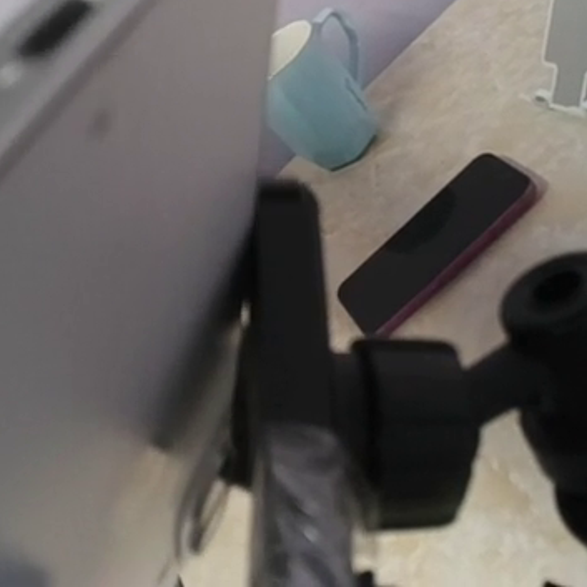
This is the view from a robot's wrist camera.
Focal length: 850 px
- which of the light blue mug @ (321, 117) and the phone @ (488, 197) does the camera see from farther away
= light blue mug
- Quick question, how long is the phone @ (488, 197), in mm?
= 146
